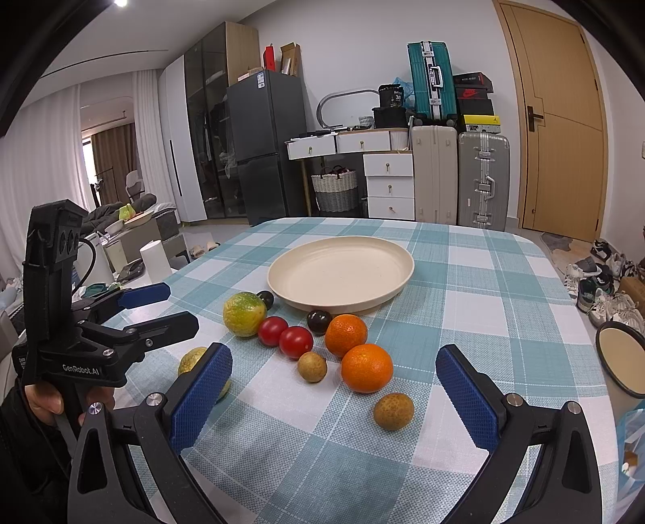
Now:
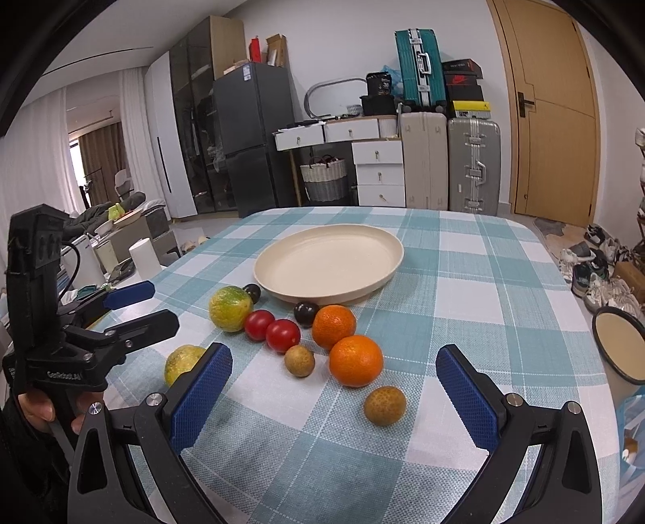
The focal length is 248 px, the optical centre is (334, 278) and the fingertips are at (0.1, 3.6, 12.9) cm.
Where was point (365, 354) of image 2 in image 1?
[376, 362]
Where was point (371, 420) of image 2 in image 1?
[380, 425]
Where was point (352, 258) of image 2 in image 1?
[363, 270]
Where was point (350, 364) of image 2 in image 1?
[362, 370]
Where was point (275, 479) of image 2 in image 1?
[285, 480]
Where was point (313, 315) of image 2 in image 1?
[326, 323]
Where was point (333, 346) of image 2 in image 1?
[345, 354]
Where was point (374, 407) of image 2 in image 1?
[384, 411]
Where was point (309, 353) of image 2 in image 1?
[321, 360]
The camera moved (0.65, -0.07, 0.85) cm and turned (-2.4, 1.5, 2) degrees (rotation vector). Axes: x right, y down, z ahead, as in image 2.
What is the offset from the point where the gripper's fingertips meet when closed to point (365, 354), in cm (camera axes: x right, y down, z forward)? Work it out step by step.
Same point in image 1: (376, 362)
Lens distortion: small
Corrected for the turn = (376, 362) rotated by (2.4, -1.5, -2) degrees = (372, 349)
Disparity in x = 372 - 365 = 7 px, too small to triangulate
Depth ≈ 17.1 cm
Right of the camera ≈ 2.2 cm
Down from the camera ≈ 5.4 cm
From the fingertips = (right, down, depth) - fingertips = (2.2, 5.4, 17.1) - (0.1, 3.6, 12.9) = (2.1, 1.8, 4.2) cm
Between the fingers? no
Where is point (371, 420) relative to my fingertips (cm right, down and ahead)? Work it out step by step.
Same point in image 1: (380, 425)
Lens distortion: too large to triangulate
Depth ≈ 14.0 cm
Right of the camera ≈ 2.4 cm
Down from the camera ≈ 9.2 cm
From the fingertips = (right, down, depth) - fingertips = (2.4, 9.2, 14.0) - (0.1, 3.6, 12.9) = (2.3, 5.6, 1.1) cm
Between the fingers? no
